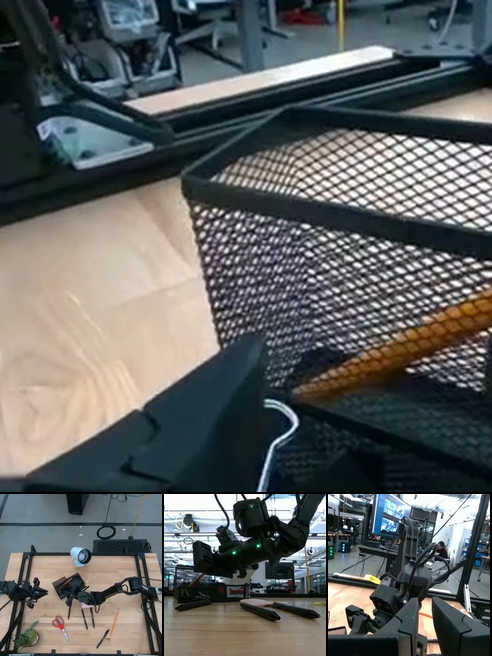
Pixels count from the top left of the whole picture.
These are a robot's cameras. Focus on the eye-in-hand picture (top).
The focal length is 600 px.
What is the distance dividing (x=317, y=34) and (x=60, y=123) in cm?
393.3

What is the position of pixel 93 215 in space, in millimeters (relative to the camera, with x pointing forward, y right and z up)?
(358, -87, 17)

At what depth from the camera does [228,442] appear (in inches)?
3.05

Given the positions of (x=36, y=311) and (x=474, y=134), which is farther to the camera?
(x=36, y=311)

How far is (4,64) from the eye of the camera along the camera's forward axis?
1.097 ft

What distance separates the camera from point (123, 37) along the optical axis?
73.38 inches

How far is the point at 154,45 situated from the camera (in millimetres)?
1921

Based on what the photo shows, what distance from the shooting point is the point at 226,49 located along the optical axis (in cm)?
373.5

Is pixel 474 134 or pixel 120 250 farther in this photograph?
pixel 120 250

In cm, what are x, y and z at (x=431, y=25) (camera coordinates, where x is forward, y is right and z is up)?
(378.9, 121.5, 143.9)

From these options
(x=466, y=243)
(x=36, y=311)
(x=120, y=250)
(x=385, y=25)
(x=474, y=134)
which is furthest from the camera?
(x=385, y=25)

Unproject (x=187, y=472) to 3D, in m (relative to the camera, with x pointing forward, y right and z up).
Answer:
(0.063, -0.006, -0.024)

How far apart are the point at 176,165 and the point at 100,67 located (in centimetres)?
165.9

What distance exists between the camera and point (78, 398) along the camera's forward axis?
0.751 ft

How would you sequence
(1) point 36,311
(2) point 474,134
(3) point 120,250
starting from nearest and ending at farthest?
(2) point 474,134 < (1) point 36,311 < (3) point 120,250

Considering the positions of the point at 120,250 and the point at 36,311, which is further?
the point at 120,250

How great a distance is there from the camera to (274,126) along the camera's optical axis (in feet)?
0.539

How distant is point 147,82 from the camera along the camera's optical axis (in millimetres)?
1953

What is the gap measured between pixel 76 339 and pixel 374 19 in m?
4.401

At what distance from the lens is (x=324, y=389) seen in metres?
0.144

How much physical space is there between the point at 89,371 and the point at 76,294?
58 millimetres

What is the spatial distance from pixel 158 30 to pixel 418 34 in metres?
2.303

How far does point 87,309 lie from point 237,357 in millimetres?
198
